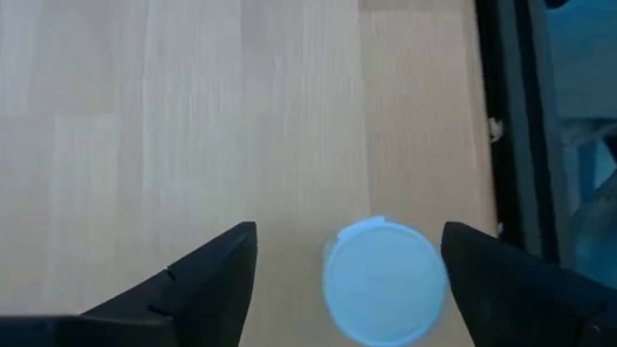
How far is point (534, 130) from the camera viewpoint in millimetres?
146

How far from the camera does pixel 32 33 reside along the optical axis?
0.150 m

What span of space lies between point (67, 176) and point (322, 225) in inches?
3.83

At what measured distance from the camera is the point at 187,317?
66 mm

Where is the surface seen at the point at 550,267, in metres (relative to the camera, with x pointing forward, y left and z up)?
(0.074, -0.048, -0.019)

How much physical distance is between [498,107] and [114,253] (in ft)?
0.520

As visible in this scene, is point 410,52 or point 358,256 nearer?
point 358,256

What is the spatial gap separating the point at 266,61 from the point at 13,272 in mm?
121

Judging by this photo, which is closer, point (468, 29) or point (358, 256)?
point (358, 256)

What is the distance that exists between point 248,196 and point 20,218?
8.4 centimetres

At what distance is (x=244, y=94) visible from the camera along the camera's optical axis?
0.148 meters

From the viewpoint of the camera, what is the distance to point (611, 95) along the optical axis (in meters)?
0.426

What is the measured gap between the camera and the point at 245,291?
9.7cm

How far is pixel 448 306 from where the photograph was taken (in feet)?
0.455

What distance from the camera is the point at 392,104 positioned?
14.9 centimetres

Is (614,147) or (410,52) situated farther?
(614,147)

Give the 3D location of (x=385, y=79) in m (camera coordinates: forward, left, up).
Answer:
(0.151, -0.031, 0.037)
